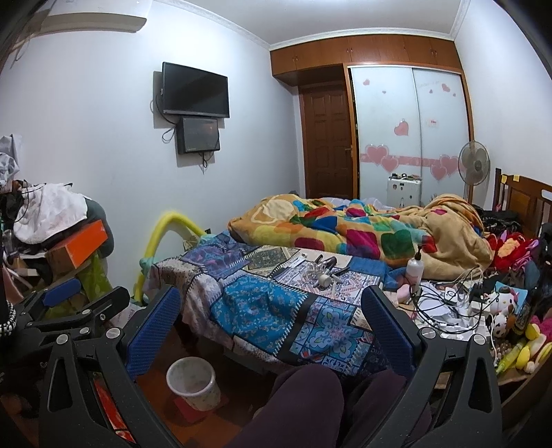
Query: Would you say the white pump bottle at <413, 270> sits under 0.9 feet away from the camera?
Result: No.
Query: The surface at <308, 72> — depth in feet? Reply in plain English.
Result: Maybe 7.5 feet.
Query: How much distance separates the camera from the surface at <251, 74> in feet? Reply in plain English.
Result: That's 6.7 feet.
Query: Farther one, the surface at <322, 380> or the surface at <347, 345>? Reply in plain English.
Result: The surface at <347, 345> is farther.
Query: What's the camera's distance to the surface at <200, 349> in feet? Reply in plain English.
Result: That's 3.0 feet.
